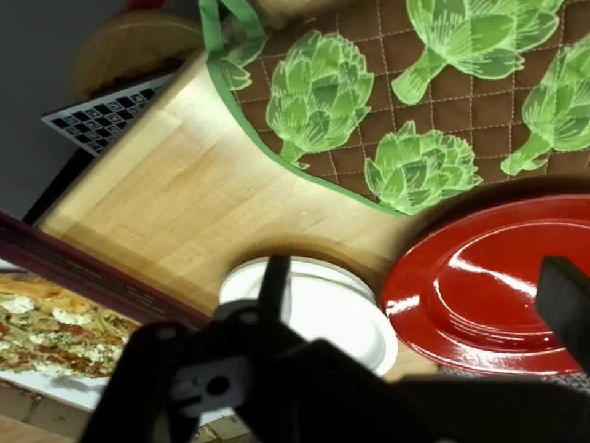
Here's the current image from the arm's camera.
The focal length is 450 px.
Query: i need the depth for the stacked white plates at pixel (344, 315)
I need it in millimetres. Number only.
Result: 441
Query: Depth of point (199, 243) from the viewer? I need it in millimetres. Number only.
Result: 418
Query: Say whether the red plate at pixel (491, 314) is located less than 520 millimetres from the camera that shot this. (Y/N)
Result: Y
